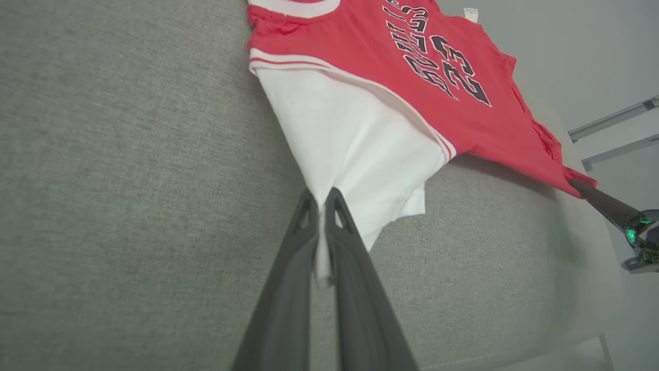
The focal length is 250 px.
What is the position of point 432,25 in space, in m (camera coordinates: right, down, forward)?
(0.138, -0.203, 0.331)

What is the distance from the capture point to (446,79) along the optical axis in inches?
11.20

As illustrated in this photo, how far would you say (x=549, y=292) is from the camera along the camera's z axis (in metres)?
0.271

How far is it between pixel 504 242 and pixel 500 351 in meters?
0.097

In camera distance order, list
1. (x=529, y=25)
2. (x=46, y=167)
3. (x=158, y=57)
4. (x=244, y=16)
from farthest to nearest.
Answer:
(x=529, y=25) > (x=244, y=16) > (x=158, y=57) > (x=46, y=167)

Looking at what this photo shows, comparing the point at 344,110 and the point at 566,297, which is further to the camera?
the point at 566,297

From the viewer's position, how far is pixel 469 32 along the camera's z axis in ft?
1.275

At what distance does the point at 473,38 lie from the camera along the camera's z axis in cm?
38.7

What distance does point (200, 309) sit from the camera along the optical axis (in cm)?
12.6

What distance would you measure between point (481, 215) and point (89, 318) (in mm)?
287

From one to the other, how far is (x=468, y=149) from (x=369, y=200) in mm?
142

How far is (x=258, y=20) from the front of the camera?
17.8cm

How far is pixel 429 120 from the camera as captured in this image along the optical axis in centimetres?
22.6

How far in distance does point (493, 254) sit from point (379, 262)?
0.449 ft

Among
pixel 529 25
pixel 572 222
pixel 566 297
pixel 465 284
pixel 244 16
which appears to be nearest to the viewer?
pixel 244 16

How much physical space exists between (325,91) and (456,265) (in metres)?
0.176

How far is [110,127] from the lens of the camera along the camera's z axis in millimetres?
126

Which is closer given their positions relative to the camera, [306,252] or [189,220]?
[306,252]

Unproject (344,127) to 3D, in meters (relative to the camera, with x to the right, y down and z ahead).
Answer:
(0.010, -0.032, 0.160)

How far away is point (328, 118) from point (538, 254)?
291 mm

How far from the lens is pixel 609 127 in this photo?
96.9cm

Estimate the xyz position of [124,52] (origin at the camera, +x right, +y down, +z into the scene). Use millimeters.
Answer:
(-115, -71, 137)
